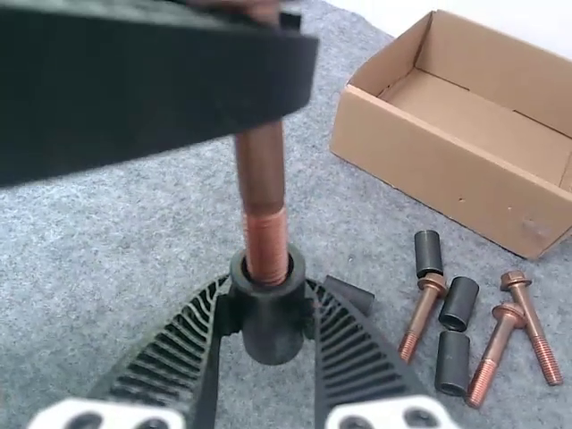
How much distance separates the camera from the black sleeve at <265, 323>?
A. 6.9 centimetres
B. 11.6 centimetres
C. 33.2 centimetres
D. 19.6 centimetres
B. 11.6 centimetres
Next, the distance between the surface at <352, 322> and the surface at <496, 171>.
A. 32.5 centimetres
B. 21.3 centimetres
B. 21.3 centimetres
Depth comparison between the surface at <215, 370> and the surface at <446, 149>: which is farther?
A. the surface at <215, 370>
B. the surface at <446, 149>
B. the surface at <446, 149>
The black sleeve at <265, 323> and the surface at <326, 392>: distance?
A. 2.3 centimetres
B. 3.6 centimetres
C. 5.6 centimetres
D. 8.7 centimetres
B. 3.6 centimetres
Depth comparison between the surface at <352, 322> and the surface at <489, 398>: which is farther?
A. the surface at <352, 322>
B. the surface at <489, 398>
B. the surface at <489, 398>
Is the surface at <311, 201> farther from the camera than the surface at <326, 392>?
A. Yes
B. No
A. Yes
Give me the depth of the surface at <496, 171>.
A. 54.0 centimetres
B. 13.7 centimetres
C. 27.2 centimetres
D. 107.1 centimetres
C. 27.2 centimetres
